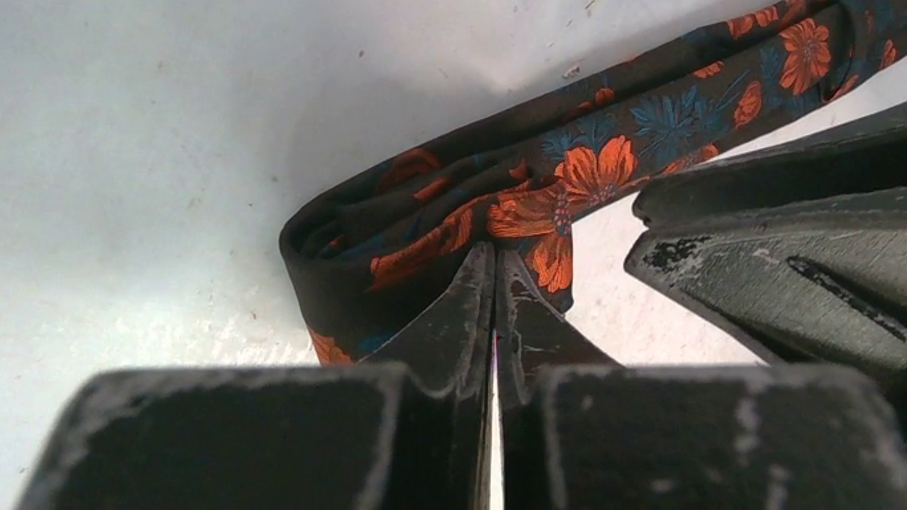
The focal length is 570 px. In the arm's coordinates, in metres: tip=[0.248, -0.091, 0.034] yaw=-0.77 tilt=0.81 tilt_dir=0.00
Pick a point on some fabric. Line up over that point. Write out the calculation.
Fabric: pixel (500, 182)
Going straight down, the gripper lands at: (432, 223)
Gap right in the picture ≈ 0.007 m
Gap up in the picture ≈ 0.018 m
Picture right, in the arm's axes = (cos(yaw), sin(yaw)) = (cos(-0.77), sin(-0.77)) = (0.718, -0.696)
Picture up, in the arm's axes = (-sin(yaw), cos(yaw)) = (0.696, 0.718)
Move = gap right × picture right + gap up × picture up = 0.007 × (0.718, -0.696) + 0.018 × (0.696, 0.718) = (0.018, 0.008) m
New position = tip + move = (0.248, -0.091) + (0.018, 0.008) = (0.266, -0.083) m
Distance to move = √(0.018² + 0.008²) = 0.01970 m
Lined up already (within 0.02 m)? 0.01970 < 0.02, so yes
